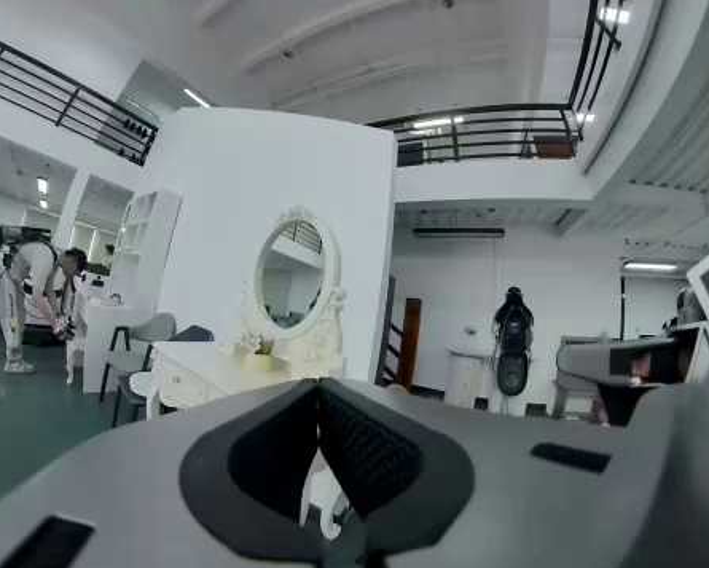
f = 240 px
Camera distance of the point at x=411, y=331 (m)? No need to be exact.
2.4
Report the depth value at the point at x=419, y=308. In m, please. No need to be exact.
2.5
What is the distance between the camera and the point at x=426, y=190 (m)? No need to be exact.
2.7
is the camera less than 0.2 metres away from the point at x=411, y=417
yes
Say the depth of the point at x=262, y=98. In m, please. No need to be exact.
4.7
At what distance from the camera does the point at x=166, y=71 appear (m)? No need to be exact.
2.7
